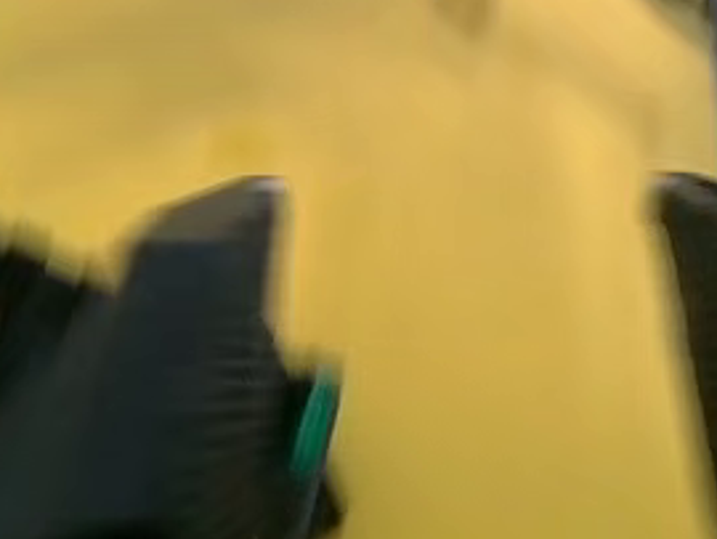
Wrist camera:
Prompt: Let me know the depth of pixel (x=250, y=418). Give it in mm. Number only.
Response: 76

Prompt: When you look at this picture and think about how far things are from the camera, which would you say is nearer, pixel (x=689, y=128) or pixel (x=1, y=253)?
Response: pixel (x=1, y=253)

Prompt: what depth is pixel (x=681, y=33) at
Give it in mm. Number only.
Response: 444

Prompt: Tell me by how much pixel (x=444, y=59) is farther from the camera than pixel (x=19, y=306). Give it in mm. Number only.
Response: 157

